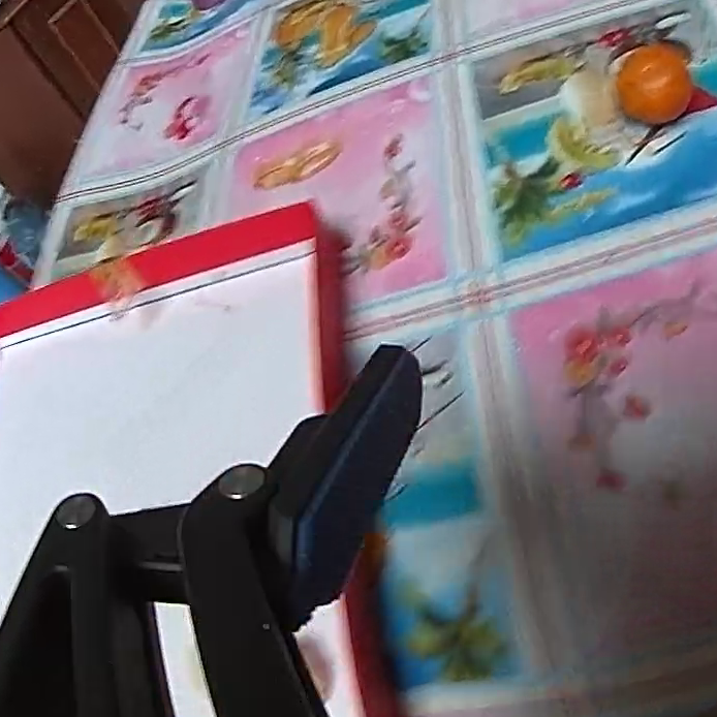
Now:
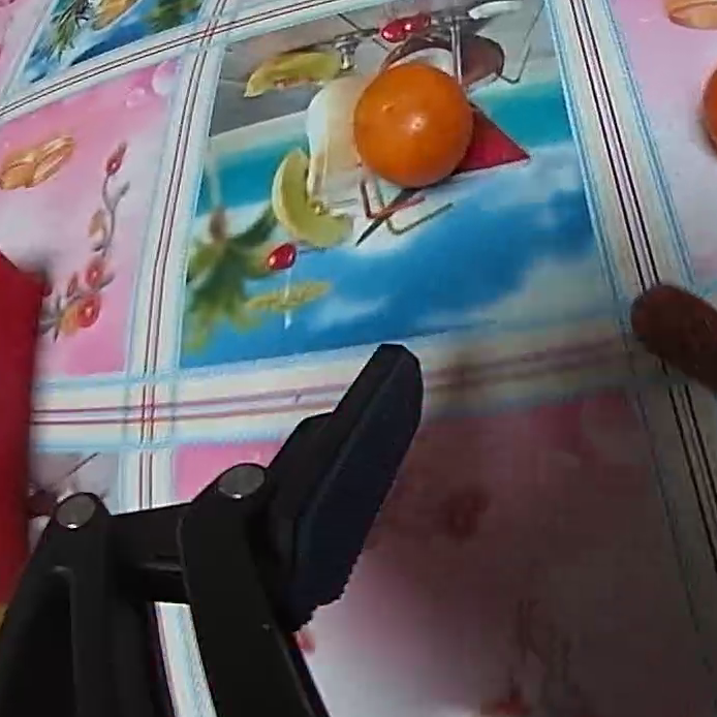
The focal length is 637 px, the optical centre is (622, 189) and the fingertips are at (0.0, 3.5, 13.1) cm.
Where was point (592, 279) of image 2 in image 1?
out of view
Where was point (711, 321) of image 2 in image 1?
out of view
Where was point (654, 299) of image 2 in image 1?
out of view
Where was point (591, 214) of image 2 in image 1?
out of view
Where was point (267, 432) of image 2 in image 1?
[585, 283]
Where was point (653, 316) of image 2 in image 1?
out of view
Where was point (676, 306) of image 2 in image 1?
out of view
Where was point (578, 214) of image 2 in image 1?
out of view
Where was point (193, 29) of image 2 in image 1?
[431, 57]
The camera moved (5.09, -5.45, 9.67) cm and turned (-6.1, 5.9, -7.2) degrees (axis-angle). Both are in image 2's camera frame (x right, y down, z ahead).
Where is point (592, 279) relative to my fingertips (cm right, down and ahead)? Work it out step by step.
Match in image 1: out of view, so can't triangulate
Depth ≈ 15.8 cm
Right of the camera = (x − centre x) × depth ÷ focal length = (592 − 622) × 15.8 ÷ 637 = -0.7 cm
Down from the camera = (y − centre y) × depth ÷ focal length = (279 − 189) × 15.8 ÷ 637 = 2.2 cm
Offset = (right, down, depth) − fingertips = (-0.7, 2.2, 15.8) − (0.0, 3.5, 13.1) = (-0.7, -1.3, 2.7) cm
Between the fingers? no
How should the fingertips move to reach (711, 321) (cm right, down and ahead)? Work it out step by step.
Match in image 1: out of view, so can't triangulate
Depth ≈ 14.0 cm
Right of the camera = (x − centre x) × depth ÷ focal length = (711 − 622) × 14.0 ÷ 637 = 2.0 cm
Down from the camera = (y − centre y) × depth ÷ focal length = (321 − 189) × 14.0 ÷ 637 = 2.9 cm
Offset = (right, down, depth) − fingertips = (2.0, 2.9, 14.0) − (0.0, 3.5, 13.1) = (2.0, -0.6, 0.9) cm
Between the fingers? maybe
